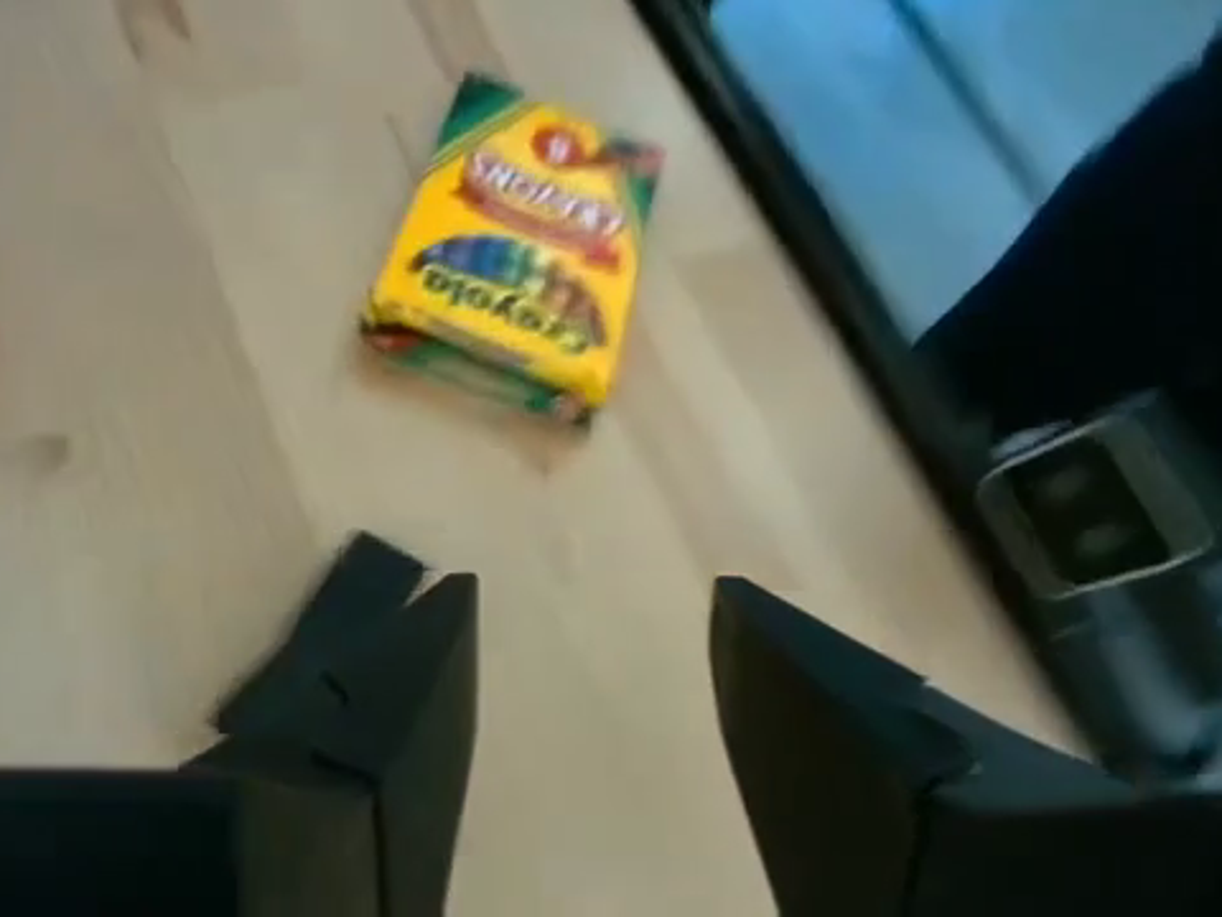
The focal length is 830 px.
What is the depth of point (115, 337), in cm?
20.6
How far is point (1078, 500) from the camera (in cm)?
23.6
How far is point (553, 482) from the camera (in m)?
0.23
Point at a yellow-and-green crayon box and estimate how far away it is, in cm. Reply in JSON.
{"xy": [500, 301], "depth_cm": 23.3}
